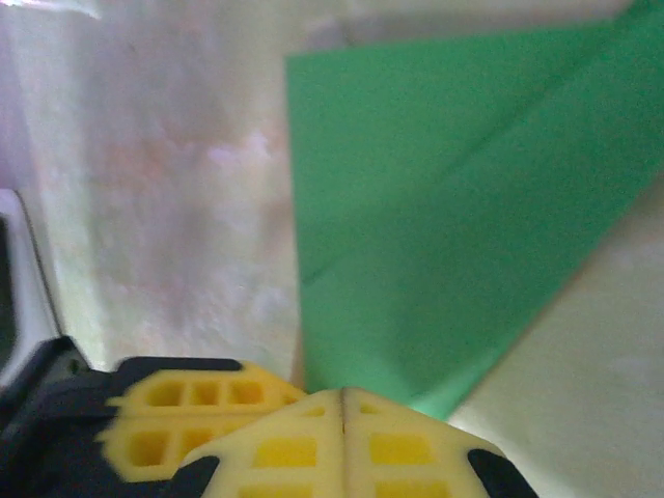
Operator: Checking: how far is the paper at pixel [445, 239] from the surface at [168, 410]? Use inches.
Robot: Estimated: 3.5 in.
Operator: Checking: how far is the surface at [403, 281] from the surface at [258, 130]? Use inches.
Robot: Estimated: 2.6 in.
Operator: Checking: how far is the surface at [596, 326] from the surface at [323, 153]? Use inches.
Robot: Estimated: 2.8 in.
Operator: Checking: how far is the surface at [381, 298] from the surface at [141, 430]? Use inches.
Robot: Estimated: 2.8 in.
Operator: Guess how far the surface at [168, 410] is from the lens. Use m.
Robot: Estimated at 0.113 m.
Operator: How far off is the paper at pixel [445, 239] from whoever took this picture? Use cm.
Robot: Approximately 8.5 cm.
